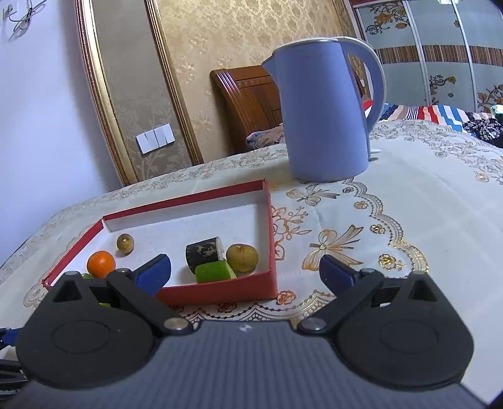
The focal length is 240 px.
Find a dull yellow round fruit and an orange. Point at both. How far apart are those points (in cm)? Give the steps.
Dull yellow round fruit: pixel (241, 257), depth ≈ 21.3 cm
Orange: pixel (100, 263), depth ≈ 25.9 cm
Gap across the image ≈ 19.0 cm
Depth gap = 25.9 - 21.3 = 4.6 cm
Straight-line distance = √(gap across the image² + depth gap²) = √(19.0² + 4.6²) = 19.5 cm
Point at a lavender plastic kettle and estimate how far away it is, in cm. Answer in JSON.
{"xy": [327, 126], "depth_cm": 33.2}
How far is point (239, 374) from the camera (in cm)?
4.0
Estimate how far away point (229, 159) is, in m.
0.638
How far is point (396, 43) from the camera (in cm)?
219.6
